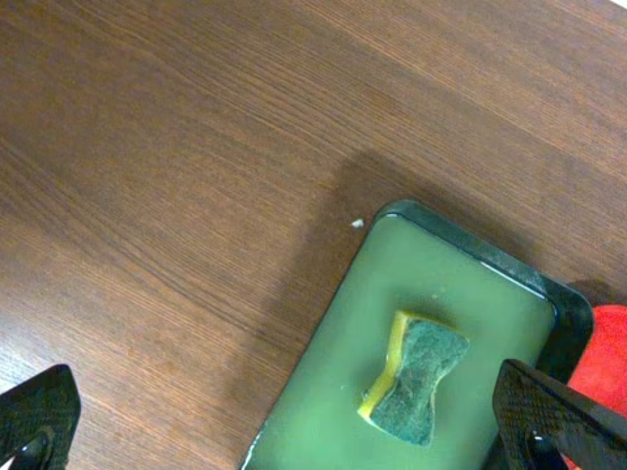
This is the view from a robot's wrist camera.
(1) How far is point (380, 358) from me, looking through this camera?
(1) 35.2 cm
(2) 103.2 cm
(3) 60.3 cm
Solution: (1) 35.2 cm
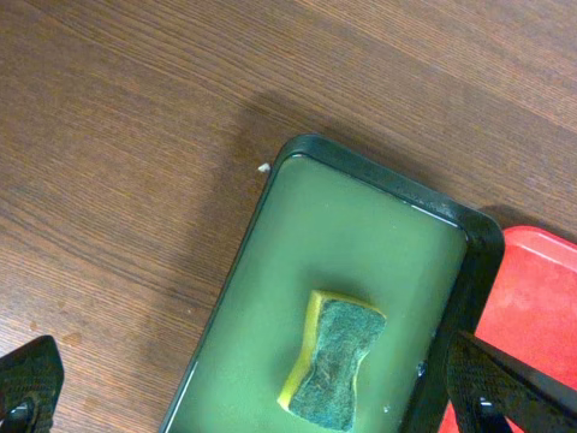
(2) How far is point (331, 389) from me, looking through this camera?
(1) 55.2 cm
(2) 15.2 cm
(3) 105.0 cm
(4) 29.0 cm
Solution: (4) 29.0 cm
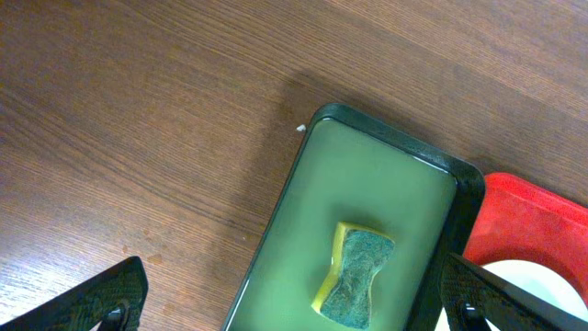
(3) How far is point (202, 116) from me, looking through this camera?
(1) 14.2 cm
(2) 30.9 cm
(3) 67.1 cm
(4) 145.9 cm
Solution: (2) 30.9 cm
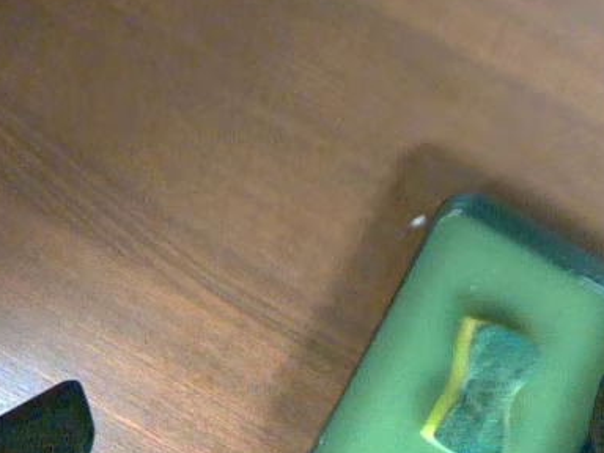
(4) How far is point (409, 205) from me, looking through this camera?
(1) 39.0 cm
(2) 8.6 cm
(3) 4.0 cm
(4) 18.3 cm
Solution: (1) 39.0 cm
